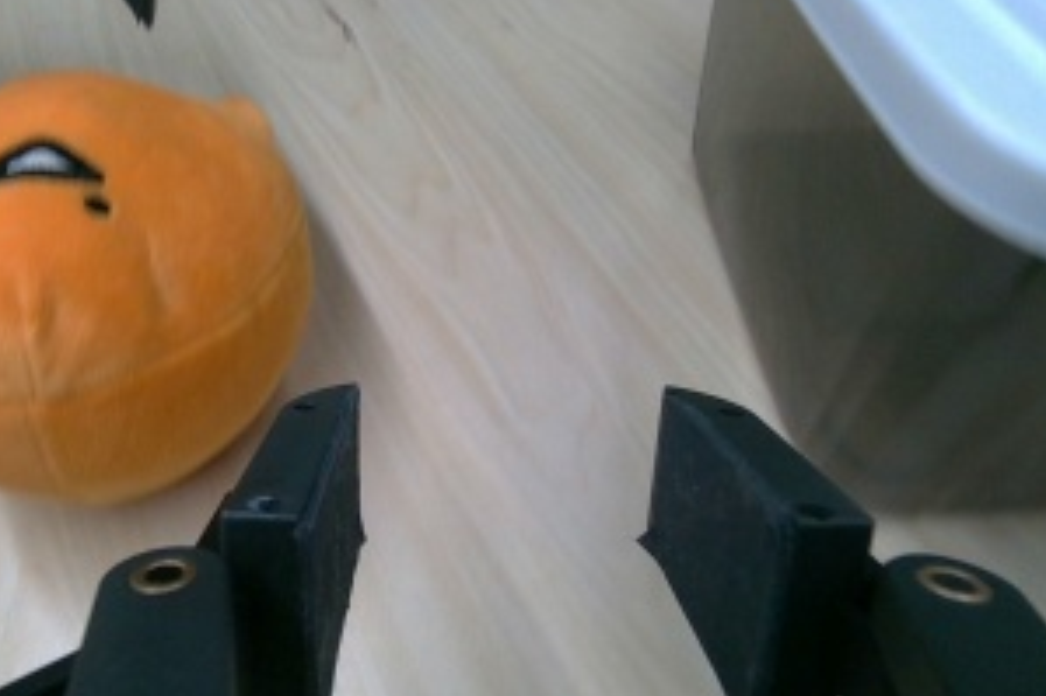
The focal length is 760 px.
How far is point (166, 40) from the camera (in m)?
0.42
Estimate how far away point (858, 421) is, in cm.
20.8
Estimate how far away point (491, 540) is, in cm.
22.9
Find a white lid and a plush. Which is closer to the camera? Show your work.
White lid: pixel (1009, 64), depth ≈ 13.4 cm
Plush: pixel (71, 278), depth ≈ 16.9 cm
Depths: 13.4 < 16.9
Closer: white lid
